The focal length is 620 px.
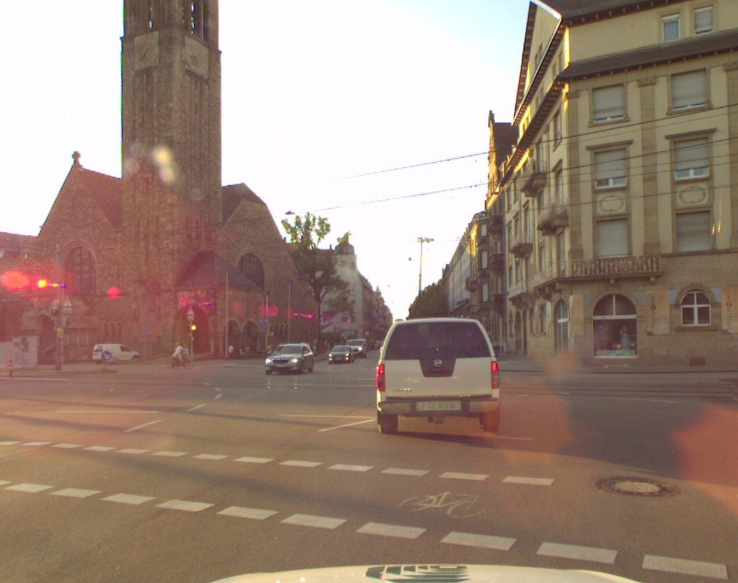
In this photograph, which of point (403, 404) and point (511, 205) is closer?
point (403, 404)

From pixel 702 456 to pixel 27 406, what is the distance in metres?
16.6

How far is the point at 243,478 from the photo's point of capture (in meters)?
6.94

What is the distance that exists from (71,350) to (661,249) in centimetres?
5514

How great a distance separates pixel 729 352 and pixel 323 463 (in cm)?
2796

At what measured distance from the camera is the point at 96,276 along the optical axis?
218ft

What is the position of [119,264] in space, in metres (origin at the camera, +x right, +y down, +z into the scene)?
(-24.99, -2.53, 64.77)

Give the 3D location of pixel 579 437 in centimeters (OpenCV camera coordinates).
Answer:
(308, 210, 868)

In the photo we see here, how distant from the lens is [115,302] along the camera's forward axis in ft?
212

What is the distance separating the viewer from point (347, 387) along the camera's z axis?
19.9 metres

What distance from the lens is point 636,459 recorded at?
279 inches

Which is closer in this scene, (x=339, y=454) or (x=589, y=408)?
(x=339, y=454)

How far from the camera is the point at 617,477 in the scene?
632 cm

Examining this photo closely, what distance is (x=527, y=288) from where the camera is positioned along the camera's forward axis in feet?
140

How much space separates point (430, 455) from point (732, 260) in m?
27.3

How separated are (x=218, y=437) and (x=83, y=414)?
6.00 metres

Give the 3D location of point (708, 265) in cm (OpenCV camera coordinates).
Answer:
(1675, -124, 2954)

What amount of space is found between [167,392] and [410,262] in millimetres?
39205

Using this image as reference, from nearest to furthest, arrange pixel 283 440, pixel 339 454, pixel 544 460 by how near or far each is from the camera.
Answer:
pixel 544 460
pixel 339 454
pixel 283 440

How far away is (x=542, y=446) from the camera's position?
323 inches

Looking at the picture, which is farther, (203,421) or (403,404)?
(203,421)

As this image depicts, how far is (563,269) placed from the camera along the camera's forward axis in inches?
1400

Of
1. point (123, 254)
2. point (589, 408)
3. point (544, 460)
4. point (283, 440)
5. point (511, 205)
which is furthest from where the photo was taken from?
point (123, 254)
